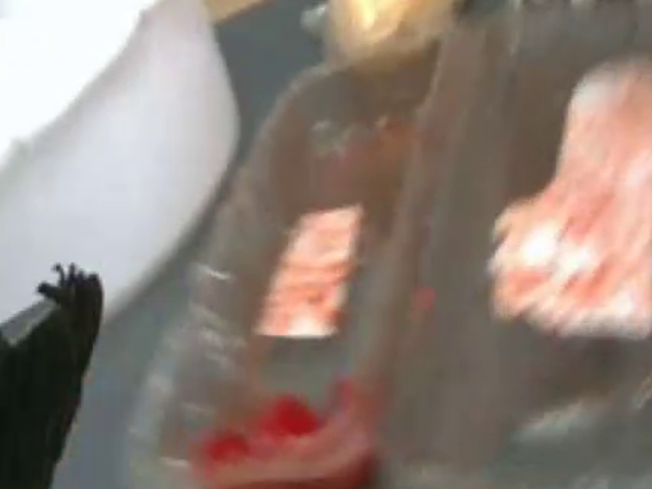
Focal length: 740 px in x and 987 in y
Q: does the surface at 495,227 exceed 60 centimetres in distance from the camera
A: no
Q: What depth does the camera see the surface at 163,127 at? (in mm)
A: 397 millimetres
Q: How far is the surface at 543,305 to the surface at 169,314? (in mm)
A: 210 millimetres
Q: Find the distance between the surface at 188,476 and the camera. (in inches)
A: 11.3 inches
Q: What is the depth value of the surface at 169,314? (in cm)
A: 39.7 centimetres
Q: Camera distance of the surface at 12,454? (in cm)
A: 10.0 centimetres
